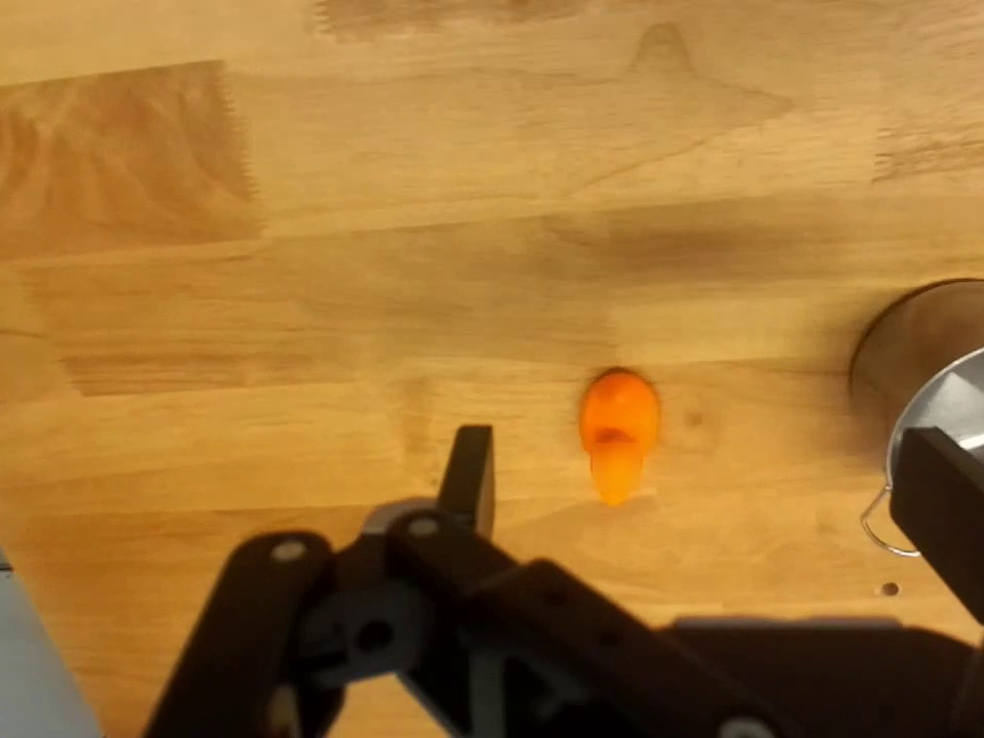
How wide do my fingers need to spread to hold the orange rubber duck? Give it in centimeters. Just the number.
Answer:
3.5
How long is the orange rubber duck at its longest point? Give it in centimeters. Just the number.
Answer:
6.3
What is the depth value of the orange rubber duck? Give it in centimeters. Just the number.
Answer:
34.1
